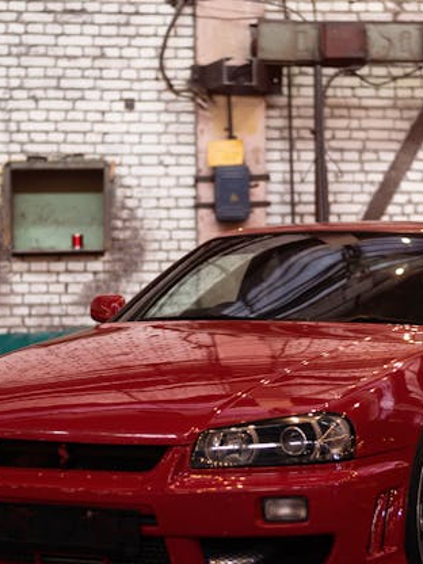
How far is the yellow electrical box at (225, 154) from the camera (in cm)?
1063.3
